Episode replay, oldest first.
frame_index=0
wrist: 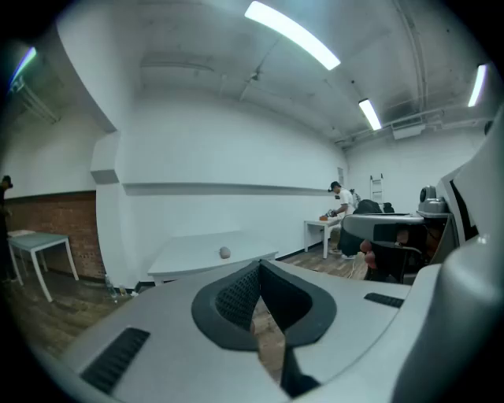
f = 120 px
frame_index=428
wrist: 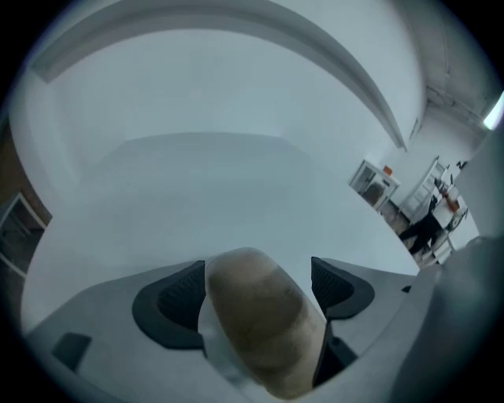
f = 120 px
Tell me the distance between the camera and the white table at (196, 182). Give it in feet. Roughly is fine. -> Approx. 1ft
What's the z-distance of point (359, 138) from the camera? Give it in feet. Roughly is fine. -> Approx. 4ft
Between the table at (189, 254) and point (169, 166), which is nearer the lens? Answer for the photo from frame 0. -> The table at (189, 254)
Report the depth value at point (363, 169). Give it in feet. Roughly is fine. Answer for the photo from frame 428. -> Approx. 5ft
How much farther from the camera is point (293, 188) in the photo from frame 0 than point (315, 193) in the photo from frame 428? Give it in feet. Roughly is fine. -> 7ft
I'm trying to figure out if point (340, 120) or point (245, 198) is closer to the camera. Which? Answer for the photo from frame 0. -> Point (245, 198)
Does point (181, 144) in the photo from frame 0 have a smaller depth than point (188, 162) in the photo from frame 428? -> No
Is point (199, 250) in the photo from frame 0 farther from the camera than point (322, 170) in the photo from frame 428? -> Yes
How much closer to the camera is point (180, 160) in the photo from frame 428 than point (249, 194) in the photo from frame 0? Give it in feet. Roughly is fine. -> 6ft
